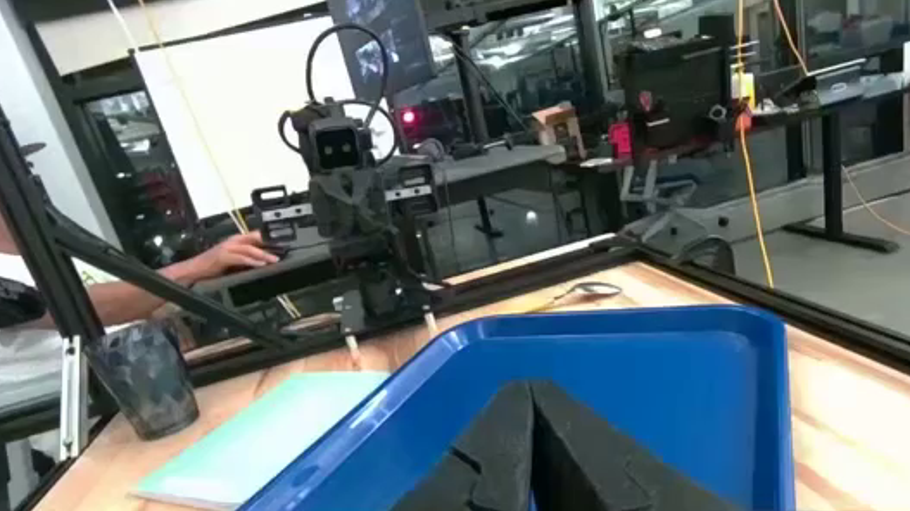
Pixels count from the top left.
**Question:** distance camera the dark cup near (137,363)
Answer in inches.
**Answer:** 22.3 inches

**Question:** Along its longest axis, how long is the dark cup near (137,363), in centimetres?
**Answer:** 12.0 centimetres

